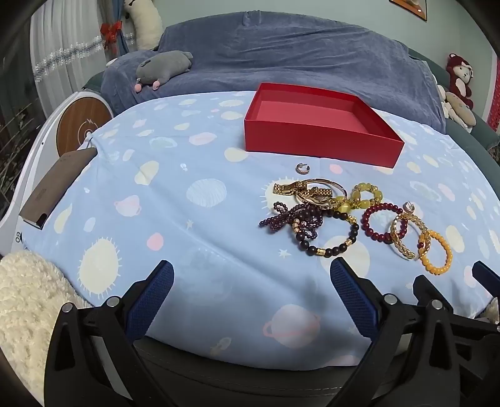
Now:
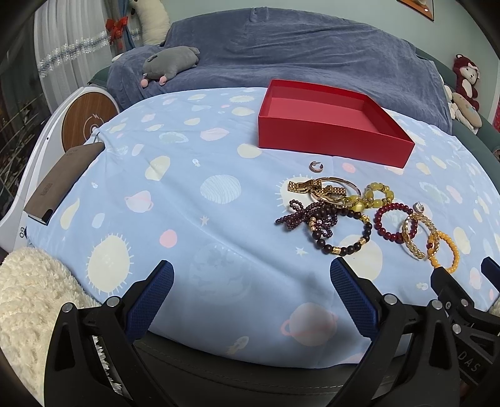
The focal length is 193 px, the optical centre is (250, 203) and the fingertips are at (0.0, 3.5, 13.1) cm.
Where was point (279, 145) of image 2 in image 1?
[266, 148]
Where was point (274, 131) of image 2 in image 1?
[260, 134]
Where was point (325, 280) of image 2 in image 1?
[308, 281]
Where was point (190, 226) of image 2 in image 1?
[176, 230]
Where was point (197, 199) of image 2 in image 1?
[183, 204]
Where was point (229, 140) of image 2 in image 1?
[216, 144]
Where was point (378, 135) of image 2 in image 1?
[367, 135]
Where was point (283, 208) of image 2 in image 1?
[268, 210]
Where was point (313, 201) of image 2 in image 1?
[298, 203]
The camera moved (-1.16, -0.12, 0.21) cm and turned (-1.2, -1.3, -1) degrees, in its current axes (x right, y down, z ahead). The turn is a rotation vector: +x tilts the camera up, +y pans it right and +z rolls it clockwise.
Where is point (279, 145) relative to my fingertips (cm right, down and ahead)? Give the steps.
Same point in image 1: (266, 148)
Lens distortion: small
With the camera's turn undone = (266, 148) rotated by (1.2, 1.3, 1) degrees = (272, 144)
Parallax in x = 272 - 279 = -7 px, too small to triangulate
Depth by eye ~ 25.6 cm
Right of the camera ~ 4.1 cm
Down from the camera ~ -8.0 cm
Offset = (right, down, depth) - fingertips = (4.1, -8.0, 25.6) - (0.0, 3.5, 13.1) = (4.1, -11.5, 12.5) cm
Would the fingertips close on that exact spot? no
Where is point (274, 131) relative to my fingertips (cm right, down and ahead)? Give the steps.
Same point in image 1: (260, 134)
Lens distortion: small
With the camera's turn undone = (260, 134) rotated by (1.2, 1.3, 1) degrees = (266, 130)
Parallax in x = 266 - 274 = -8 px, too small to triangulate
Depth by eye ~ 24.1 cm
Right of the camera ~ 3.1 cm
Down from the camera ~ -9.5 cm
Offset = (right, down, depth) - fingertips = (3.1, -9.5, 24.1) - (0.0, 3.5, 13.1) = (3.1, -13.0, 11.0) cm
Would the fingertips close on that exact spot? no
